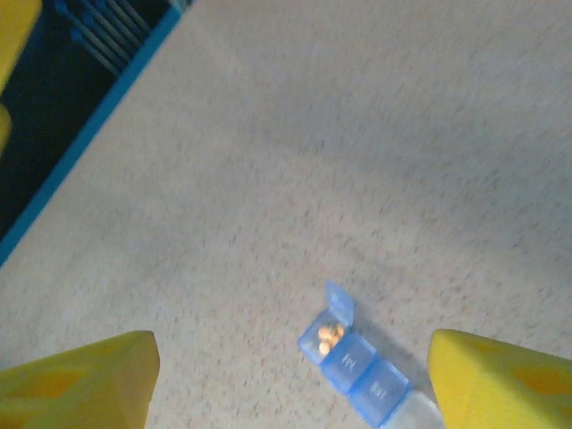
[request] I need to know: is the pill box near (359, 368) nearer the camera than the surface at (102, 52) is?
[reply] Yep.
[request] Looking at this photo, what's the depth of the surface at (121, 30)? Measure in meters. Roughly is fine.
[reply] 0.66 m.
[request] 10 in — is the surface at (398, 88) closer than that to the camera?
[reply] Nope.
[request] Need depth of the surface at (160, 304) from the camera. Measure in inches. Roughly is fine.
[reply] 15 in.
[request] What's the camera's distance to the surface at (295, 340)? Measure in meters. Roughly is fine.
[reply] 0.31 m.
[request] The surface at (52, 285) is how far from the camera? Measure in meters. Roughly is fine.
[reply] 0.49 m.
